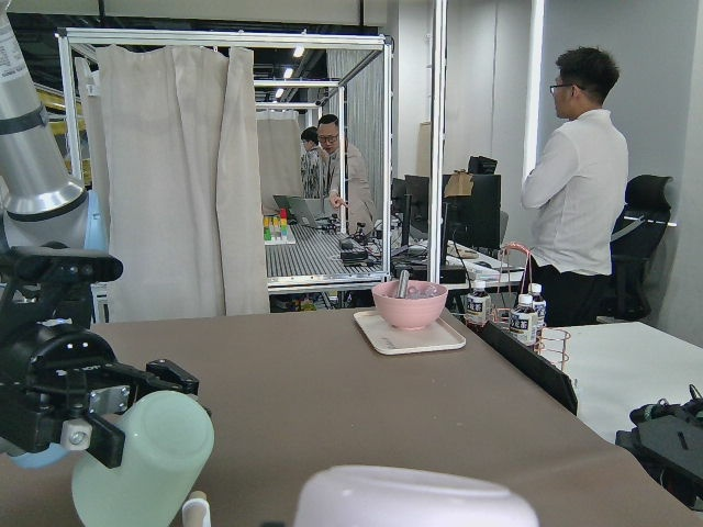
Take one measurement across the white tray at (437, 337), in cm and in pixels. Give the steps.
Physical size ≈ 25.4 cm
Edges: (363, 330), (464, 342)
Size in pixels = √((464 − 363)² + (342 − 330)²) = 102 px
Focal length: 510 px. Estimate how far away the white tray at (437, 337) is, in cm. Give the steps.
Distance = focal length × physical size ÷ size in pixels = 510 × 25.4 ÷ 102 = 127.0 cm
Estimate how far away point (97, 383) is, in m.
0.41
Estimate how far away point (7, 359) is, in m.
0.39
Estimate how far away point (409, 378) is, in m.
1.03
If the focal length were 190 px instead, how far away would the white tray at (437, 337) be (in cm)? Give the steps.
Distance = focal length × physical size ÷ size in pixels = 190 × 25.4 ÷ 102 = 47.3 cm
